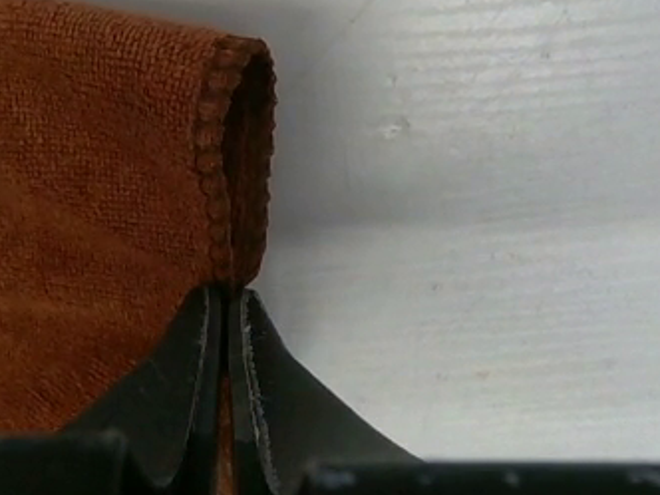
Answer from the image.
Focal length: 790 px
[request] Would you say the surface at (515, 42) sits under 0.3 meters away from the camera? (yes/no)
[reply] yes
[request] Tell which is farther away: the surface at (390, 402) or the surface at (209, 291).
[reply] the surface at (390, 402)
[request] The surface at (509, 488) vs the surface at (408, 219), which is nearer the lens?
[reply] the surface at (509, 488)
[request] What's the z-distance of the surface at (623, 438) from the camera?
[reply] 0.200 meters
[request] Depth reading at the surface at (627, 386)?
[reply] 0.191 meters
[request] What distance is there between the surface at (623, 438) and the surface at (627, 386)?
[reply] 0.016 meters
